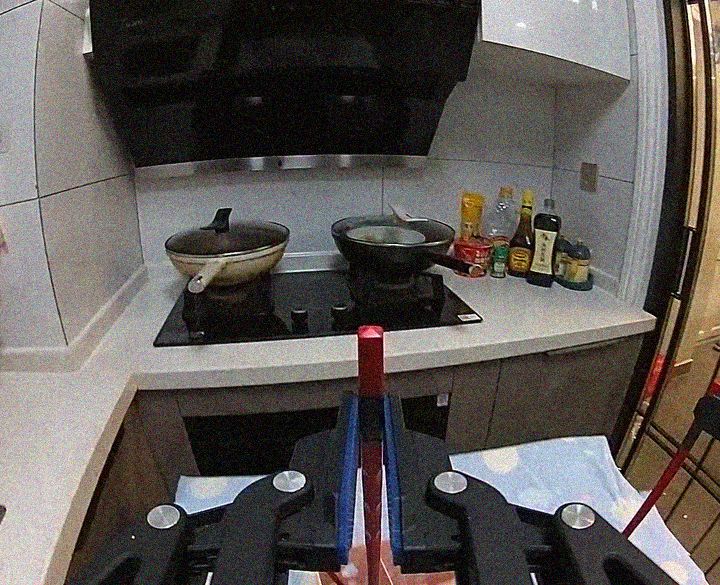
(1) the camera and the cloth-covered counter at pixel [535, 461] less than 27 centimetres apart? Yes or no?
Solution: no
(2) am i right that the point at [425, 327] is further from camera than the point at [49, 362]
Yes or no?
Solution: yes
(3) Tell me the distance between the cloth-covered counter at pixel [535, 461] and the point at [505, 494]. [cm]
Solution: 9.0 centimetres
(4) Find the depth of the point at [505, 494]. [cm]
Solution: 52.2 centimetres
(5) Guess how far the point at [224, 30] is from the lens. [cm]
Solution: 72.2 centimetres
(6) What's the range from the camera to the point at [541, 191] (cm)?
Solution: 139.4 centimetres
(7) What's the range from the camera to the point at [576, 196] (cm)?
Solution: 125.4 centimetres
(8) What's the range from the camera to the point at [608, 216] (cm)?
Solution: 110.7 centimetres
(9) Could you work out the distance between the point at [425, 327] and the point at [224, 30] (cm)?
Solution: 80.3 centimetres
